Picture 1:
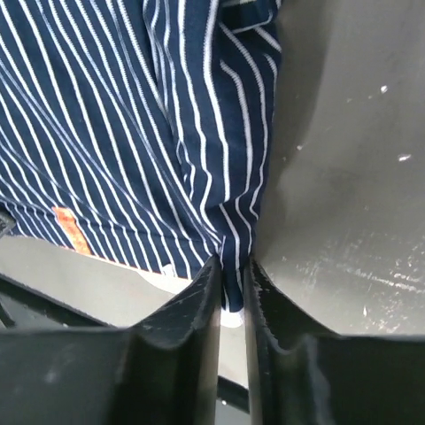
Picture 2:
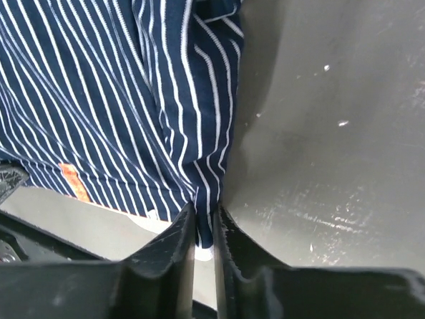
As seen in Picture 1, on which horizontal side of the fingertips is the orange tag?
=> Left.
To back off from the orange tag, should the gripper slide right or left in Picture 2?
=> Right.
